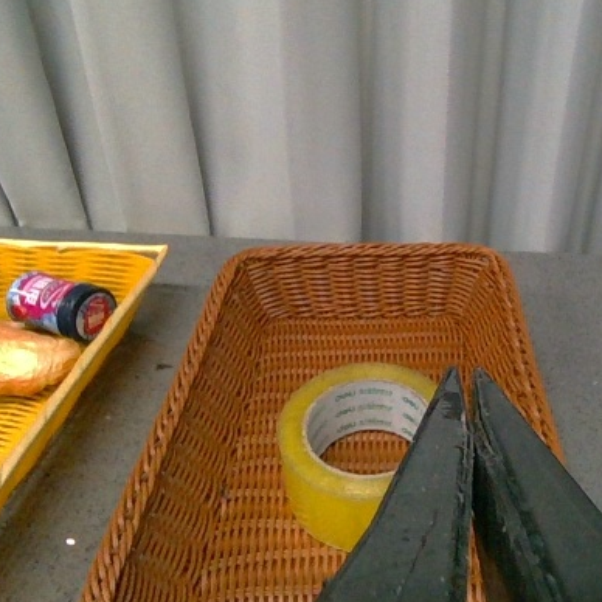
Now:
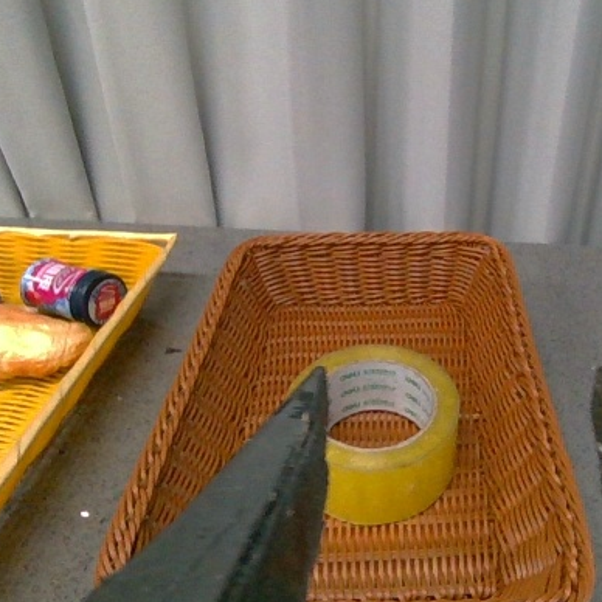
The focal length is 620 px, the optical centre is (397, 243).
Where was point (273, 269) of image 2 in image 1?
[267, 281]
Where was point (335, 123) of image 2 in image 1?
[331, 130]
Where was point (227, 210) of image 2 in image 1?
[220, 218]
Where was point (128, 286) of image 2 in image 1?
[117, 299]
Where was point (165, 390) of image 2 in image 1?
[155, 409]
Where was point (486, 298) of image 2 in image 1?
[485, 312]
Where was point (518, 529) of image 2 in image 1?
hidden
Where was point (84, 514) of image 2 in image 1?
[70, 541]
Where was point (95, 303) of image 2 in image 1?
[83, 318]
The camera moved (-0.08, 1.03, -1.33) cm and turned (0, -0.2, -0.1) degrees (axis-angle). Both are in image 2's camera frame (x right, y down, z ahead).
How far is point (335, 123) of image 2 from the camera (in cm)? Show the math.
Same point in image 1: (331, 130)
Lens distortion: small
Without the rotation = (331, 130) rotated by (0, 0.2, 0.1) degrees = (333, 130)
Parallax in y = 130 - 123 = 7 px, too small to triangulate
Estimated depth ≈ 62.8 cm
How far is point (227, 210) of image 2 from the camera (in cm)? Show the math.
Same point in image 1: (220, 218)
Lens distortion: small
Without the rotation = (220, 218) rotated by (0, 0.2, 0.1) degrees = (222, 218)
Parallax in y = 218 - 210 = 8 px, too small to triangulate
Estimated depth ≈ 71.3 cm
